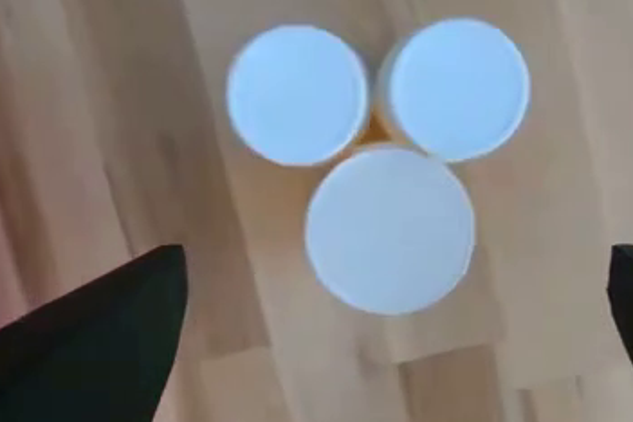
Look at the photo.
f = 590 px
how wide would u say the white cap seen at x=390, y=210 is
Report lengths in cm. Leave out the unit.
=> 4.4
